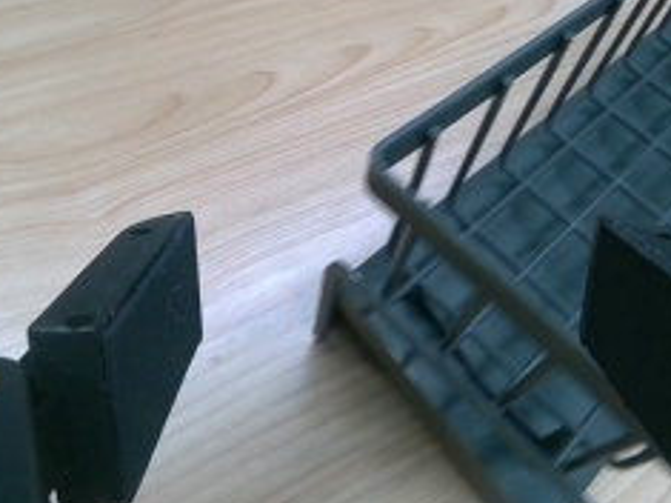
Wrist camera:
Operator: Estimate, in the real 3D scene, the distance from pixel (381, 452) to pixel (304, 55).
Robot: About 177 millimeters, straight-line.
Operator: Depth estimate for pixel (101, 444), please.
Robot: Estimated at 68 millimeters.
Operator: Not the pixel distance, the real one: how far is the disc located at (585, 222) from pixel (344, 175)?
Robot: I can't see the disc here.
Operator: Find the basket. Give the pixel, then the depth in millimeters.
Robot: (646, 164), 263 millimeters
